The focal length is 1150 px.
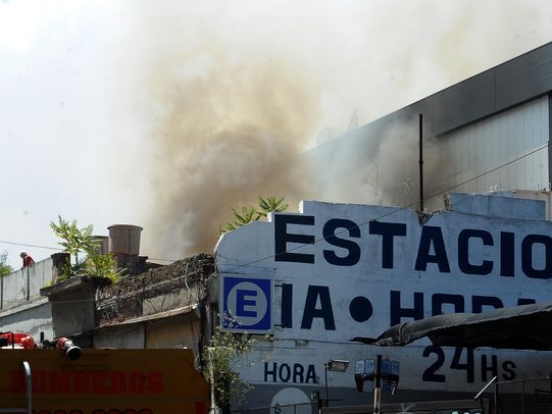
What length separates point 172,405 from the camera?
10761 mm

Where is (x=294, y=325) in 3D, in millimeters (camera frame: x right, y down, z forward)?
(424, 2745, 26606)

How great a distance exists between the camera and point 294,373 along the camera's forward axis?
86.6 feet

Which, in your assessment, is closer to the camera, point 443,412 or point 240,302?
point 443,412

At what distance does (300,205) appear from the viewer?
27.6m

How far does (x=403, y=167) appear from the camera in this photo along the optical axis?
179ft

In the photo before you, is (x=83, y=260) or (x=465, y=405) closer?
(x=465, y=405)

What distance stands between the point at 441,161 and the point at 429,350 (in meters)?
26.9

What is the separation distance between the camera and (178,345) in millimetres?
27684

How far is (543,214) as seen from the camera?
97.3 feet

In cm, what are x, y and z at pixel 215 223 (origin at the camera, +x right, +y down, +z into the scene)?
(-241, 67, 4612)

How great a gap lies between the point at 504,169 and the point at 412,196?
6604 mm

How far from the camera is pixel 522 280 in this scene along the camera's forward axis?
95.3 ft

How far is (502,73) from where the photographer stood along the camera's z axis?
50.0 meters

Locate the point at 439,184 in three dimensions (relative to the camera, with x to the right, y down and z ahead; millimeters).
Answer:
(7535, -1060, 53107)

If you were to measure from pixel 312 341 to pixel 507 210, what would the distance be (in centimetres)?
642

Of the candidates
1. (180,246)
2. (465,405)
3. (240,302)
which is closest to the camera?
(465,405)

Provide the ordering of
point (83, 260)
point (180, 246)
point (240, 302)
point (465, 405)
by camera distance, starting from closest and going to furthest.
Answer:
point (465, 405)
point (240, 302)
point (83, 260)
point (180, 246)

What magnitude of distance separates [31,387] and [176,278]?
59.8 feet

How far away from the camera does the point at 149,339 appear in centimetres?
2912

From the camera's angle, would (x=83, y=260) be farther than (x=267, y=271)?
Yes

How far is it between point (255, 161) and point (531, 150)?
11.4 m

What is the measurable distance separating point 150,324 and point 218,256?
370cm
